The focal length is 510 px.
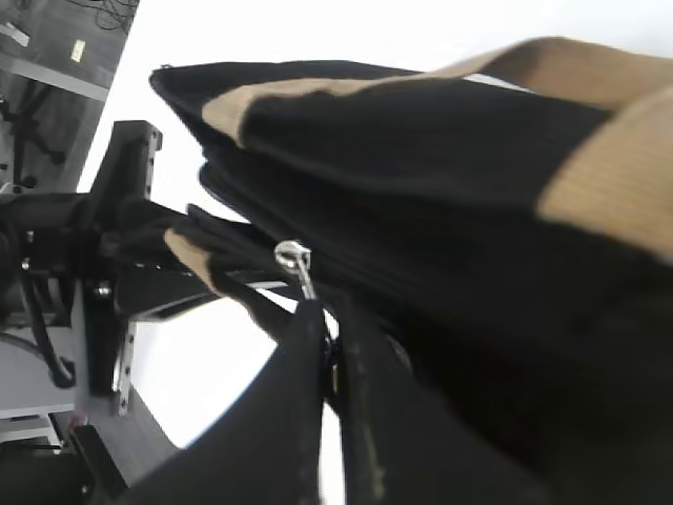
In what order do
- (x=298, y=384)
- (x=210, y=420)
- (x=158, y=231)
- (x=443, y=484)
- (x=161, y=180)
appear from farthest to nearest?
(x=161, y=180)
(x=210, y=420)
(x=158, y=231)
(x=298, y=384)
(x=443, y=484)

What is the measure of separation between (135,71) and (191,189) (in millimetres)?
195

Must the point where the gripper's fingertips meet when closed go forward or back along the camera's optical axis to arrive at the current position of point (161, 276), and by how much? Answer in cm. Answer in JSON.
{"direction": "forward", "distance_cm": 12.9}

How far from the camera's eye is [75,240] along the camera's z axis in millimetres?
241

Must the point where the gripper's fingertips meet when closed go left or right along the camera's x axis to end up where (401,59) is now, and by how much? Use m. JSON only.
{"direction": "right", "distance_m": 0.041}

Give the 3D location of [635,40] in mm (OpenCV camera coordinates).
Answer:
(136, -88, 238)

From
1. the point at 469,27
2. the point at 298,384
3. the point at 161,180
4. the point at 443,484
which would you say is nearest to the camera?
the point at 443,484

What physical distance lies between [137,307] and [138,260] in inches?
0.96

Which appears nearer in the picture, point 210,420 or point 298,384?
point 298,384

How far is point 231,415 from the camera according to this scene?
0.243 ft

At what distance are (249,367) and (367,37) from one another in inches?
10.10

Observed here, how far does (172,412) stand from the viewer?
0.46m

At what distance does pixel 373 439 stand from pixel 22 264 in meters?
0.22

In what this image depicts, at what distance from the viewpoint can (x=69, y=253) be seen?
238 millimetres

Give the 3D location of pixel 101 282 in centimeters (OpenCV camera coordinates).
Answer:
(-11.5, 2.4, 25.2)

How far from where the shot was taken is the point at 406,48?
325 millimetres

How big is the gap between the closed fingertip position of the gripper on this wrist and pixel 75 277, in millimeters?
171

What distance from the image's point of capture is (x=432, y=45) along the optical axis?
0.31m

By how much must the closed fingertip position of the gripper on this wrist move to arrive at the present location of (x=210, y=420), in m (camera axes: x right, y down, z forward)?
(-0.103, 0.127, 0.303)

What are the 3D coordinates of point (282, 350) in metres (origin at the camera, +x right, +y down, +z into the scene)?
(-0.010, 0.021, 0.094)

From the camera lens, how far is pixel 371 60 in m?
0.34

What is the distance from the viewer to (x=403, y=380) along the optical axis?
3.33 inches

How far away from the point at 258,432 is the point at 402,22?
30.9 centimetres

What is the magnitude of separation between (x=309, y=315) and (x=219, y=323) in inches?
13.31

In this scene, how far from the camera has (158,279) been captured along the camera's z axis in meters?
0.25

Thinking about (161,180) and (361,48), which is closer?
(361,48)

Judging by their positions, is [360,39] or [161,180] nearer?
[360,39]
